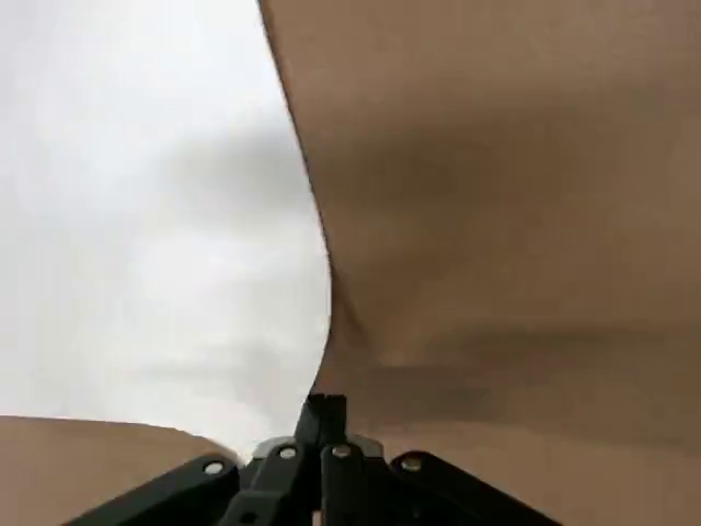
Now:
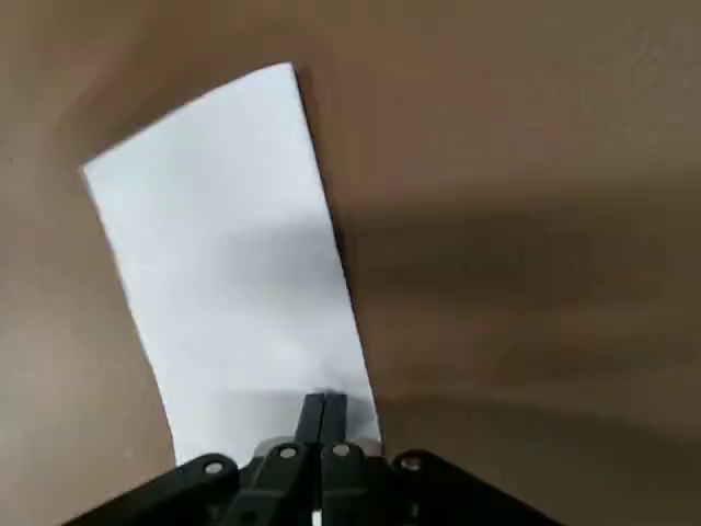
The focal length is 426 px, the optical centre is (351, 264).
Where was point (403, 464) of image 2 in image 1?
on the gripper
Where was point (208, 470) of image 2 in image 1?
on the gripper
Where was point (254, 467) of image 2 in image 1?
on the gripper
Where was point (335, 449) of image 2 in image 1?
on the gripper
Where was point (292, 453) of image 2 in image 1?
on the gripper
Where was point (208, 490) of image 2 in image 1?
on the gripper
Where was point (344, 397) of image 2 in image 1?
on the gripper
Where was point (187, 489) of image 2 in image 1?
on the gripper
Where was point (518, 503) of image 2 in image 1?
on the gripper
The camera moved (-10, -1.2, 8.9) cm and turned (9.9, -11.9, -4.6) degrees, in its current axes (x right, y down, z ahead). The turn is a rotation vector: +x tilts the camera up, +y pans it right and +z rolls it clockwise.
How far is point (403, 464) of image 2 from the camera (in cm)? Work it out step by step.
In image 1: it moves with the camera, so can't triangulate
Estimated depth ≈ 10.2 cm
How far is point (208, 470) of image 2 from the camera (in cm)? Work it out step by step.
In image 1: it moves with the camera, so can't triangulate
Estimated depth ≈ 10.1 cm
